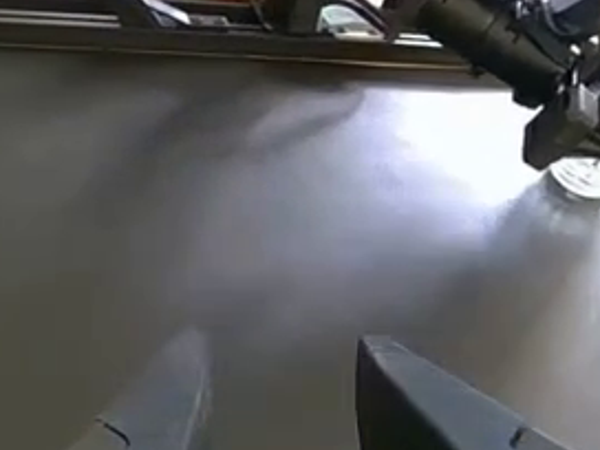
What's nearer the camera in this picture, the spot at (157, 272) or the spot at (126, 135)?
The spot at (157, 272)
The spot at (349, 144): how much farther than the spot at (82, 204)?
Around 4.8 inches
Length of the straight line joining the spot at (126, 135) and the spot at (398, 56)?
Around 11.6 inches
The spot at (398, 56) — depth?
Around 27.1 inches
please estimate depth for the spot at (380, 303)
Around 17.7 inches
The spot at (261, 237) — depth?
Around 18.5 inches
